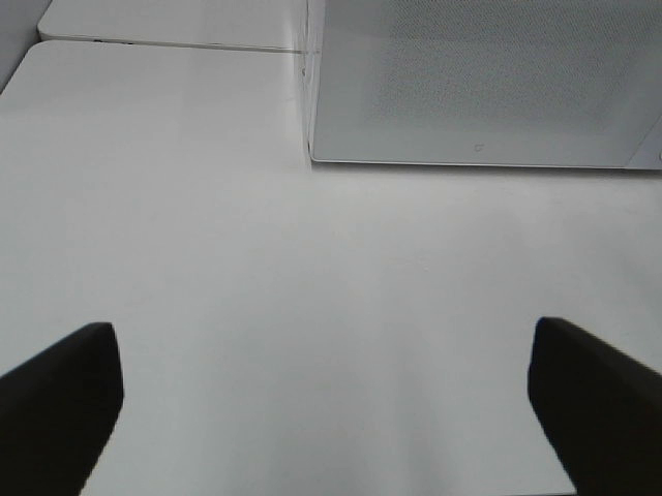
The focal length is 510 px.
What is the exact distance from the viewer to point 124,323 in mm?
394

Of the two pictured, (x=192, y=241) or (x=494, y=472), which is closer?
(x=494, y=472)

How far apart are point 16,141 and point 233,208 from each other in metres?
0.240

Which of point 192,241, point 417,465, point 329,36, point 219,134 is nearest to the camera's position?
point 417,465

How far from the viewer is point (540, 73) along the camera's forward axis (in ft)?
1.460

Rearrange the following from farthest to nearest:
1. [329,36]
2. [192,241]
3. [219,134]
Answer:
[219,134]
[192,241]
[329,36]

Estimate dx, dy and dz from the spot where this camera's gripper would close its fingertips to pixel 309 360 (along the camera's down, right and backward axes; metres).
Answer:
(0.070, -0.014, -0.263)

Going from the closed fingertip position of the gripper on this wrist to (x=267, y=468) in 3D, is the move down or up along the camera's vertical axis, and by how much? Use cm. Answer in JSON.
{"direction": "down", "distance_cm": 12.5}

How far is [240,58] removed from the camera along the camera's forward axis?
2.142ft

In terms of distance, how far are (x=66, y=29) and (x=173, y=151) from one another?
0.289m

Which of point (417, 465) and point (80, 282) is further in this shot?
point (80, 282)

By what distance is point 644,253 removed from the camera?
18.87 inches

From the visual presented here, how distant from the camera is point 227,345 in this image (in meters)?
0.387

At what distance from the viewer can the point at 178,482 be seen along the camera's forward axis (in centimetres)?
32.3

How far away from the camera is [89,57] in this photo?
630 mm

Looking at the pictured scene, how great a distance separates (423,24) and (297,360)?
0.914 feet

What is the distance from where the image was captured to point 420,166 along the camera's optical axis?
21.14 inches

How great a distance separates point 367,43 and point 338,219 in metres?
0.159

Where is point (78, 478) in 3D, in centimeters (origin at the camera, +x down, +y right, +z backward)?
(5.0, -5.0, -10.2)

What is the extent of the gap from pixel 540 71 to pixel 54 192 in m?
0.451

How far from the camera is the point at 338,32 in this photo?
401mm

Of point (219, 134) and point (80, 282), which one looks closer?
point (80, 282)

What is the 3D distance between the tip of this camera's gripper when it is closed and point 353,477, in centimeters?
24.8

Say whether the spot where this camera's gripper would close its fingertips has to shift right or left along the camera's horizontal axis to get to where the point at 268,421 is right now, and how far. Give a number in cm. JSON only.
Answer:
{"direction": "left", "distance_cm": 4.2}

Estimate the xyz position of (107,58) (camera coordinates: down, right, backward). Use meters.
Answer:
(-0.206, -0.273, -0.633)

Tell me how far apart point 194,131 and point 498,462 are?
42.0 cm

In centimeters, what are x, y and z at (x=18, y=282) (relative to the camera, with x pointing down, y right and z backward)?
(4.6, -24.8, -41.1)
